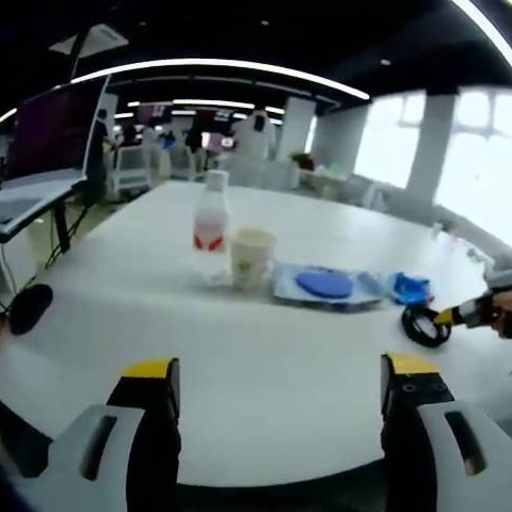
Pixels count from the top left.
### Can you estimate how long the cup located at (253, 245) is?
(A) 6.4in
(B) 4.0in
B

